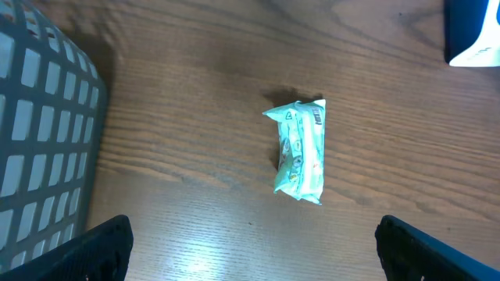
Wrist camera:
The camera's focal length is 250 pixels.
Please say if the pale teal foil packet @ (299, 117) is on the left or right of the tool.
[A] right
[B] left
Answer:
A
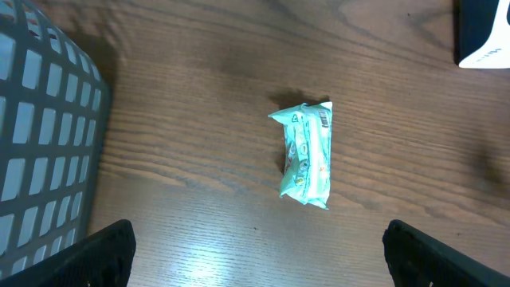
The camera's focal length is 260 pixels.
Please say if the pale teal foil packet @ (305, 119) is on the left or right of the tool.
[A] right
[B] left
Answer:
A
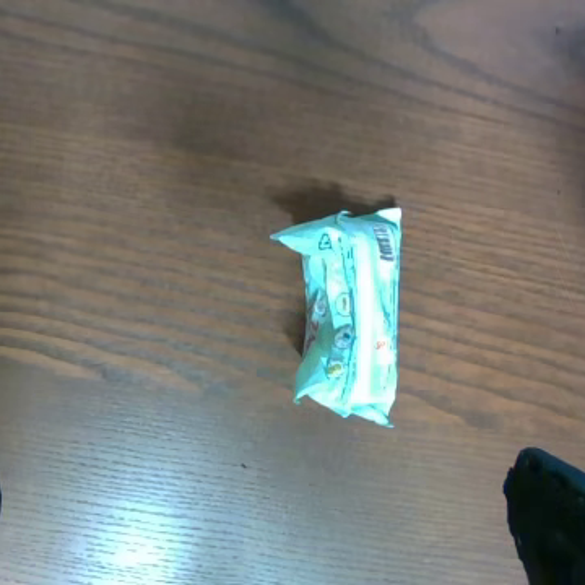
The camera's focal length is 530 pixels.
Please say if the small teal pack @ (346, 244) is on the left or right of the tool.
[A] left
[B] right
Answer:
B
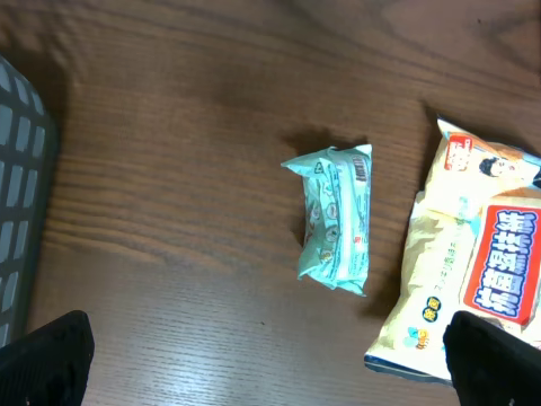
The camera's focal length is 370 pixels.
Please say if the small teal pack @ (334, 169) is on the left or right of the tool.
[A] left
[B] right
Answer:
B
